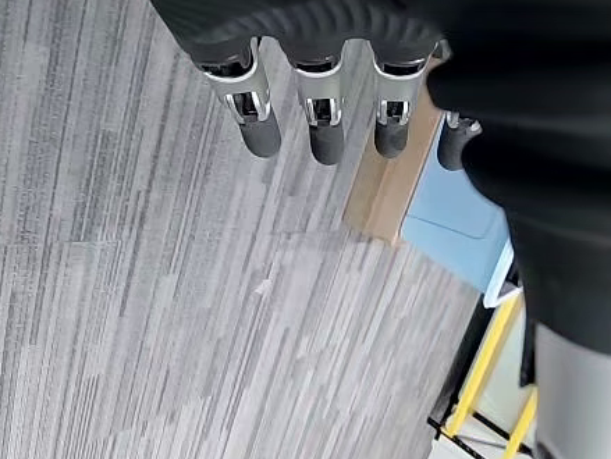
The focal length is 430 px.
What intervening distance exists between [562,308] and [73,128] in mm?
569

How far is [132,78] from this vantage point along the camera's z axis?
0.549 meters

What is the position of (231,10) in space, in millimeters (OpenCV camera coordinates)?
(-14, -43, 90)

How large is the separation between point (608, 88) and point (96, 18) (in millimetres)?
560

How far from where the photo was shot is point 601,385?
0.195 feet

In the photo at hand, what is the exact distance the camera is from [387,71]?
0.468 ft

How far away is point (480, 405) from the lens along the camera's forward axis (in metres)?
2.279

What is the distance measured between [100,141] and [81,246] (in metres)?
0.139

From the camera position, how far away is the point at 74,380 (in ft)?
2.154

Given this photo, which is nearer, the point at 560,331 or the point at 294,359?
the point at 560,331

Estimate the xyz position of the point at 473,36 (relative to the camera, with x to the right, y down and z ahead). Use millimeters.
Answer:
(23, -26, 58)

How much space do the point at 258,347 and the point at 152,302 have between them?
0.306m

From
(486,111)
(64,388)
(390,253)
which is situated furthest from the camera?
(390,253)

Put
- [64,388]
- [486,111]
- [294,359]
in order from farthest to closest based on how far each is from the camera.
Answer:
[294,359]
[64,388]
[486,111]

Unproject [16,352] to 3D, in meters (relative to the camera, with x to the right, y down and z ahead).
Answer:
(-0.362, 0.156, 0.586)

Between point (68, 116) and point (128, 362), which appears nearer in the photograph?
point (68, 116)

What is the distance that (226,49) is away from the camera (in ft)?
0.380

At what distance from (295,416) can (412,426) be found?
1.108 m

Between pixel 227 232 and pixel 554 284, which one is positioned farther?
pixel 227 232

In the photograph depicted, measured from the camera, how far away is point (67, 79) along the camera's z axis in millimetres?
506

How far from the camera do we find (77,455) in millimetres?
713

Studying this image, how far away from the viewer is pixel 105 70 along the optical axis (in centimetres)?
52.6

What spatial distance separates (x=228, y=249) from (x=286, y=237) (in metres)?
0.136
